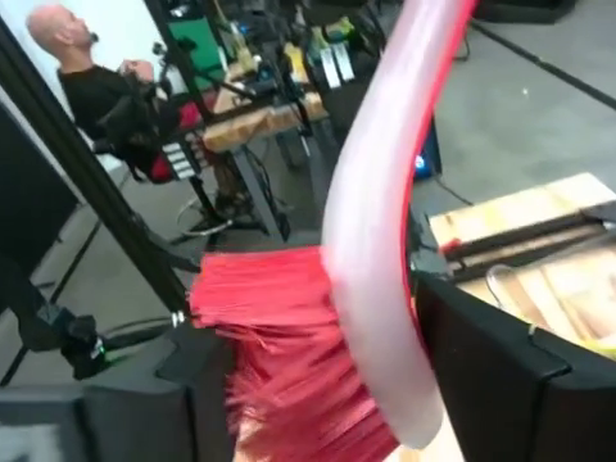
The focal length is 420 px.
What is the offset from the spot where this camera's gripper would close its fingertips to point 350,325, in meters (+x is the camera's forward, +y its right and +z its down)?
(-0.015, 0.000, 0.004)

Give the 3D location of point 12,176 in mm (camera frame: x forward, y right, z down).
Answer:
(2911, -2094, -386)

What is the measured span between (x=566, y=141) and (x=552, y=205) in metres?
1.815

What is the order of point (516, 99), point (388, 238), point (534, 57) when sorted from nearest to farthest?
1. point (388, 238)
2. point (516, 99)
3. point (534, 57)

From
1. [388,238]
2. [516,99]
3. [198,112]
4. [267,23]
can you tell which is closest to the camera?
[388,238]

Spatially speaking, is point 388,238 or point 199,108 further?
point 199,108

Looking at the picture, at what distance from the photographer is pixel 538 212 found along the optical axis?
0.748 metres

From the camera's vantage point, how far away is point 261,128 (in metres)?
1.578

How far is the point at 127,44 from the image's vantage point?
2811 mm

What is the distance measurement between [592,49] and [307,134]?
8.331 ft

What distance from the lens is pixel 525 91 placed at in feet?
9.081

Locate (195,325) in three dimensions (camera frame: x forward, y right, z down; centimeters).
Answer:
(7.7, -2.1, 1.7)

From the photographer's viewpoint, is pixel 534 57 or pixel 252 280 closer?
pixel 252 280

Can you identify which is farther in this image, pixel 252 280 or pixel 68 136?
pixel 68 136

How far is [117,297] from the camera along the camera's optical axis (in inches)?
97.61

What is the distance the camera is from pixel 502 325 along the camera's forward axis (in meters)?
0.077

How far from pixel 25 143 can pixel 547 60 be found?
3.910m

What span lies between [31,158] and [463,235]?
134.23 inches

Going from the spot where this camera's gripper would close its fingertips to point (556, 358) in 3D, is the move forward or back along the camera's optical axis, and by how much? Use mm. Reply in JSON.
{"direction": "back", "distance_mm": 45}

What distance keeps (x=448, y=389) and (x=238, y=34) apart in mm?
2220

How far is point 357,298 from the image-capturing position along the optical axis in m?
0.094

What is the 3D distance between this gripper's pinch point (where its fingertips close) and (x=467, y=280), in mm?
634

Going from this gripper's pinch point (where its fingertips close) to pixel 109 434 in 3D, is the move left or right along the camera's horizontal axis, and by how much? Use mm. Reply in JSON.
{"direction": "left", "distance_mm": 29}

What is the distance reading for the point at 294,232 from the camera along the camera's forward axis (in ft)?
6.382

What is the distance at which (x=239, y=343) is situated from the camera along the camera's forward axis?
8.5 cm

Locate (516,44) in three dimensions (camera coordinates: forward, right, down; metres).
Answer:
(3.369, 1.700, -1.523)

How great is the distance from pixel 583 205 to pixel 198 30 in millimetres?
2484
